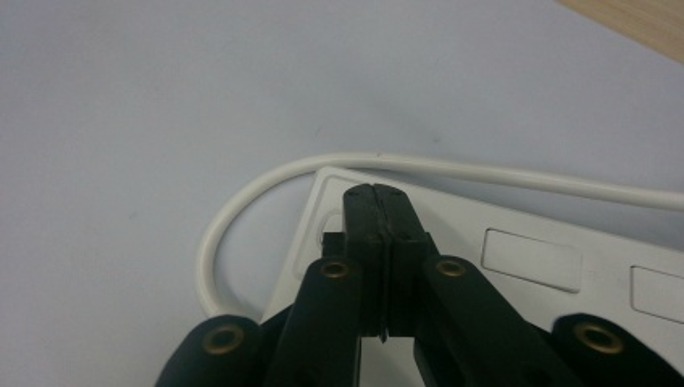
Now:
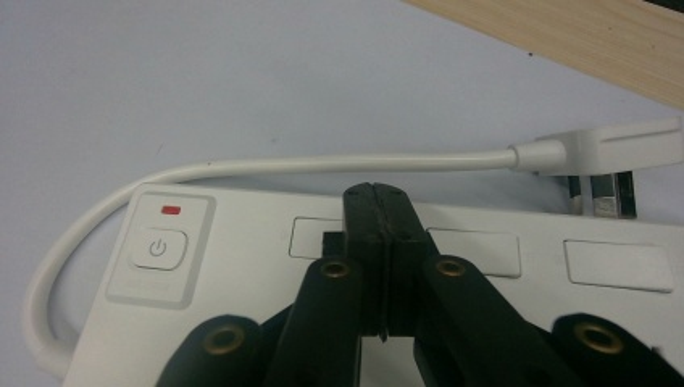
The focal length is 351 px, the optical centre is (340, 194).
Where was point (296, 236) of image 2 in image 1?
[488, 247]
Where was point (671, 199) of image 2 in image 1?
out of view
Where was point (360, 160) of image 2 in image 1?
[552, 178]
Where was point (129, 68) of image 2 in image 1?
[288, 45]
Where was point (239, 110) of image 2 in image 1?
[399, 103]
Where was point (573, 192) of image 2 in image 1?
out of view
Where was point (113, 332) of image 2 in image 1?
hidden
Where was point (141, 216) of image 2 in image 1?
[329, 200]
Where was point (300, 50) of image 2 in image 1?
[463, 50]
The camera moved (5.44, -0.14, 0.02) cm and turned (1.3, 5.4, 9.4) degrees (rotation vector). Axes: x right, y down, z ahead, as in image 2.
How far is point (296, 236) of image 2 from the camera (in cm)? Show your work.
Match in image 1: (488, 247)
Lens distortion: small
With the camera's turn undone = (488, 247) rotated by (-1.3, -5.4, -9.4) degrees = (458, 232)
Parallax in x = 458 - 296 = 162 px
Pixels from centre = 458 - 340 = 118 px
Depth = (focal length * move right - pixels from centre * move ahead) / parallax = (351 * 5.44 - 118 * 0.02) / 162 = (1909.44 - 2.36) / 162 = 1907.08 / 162 = 11.8 cm
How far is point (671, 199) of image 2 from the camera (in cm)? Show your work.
Match in image 1: out of view, so can't triangulate
Depth by eye: about 14.0 cm
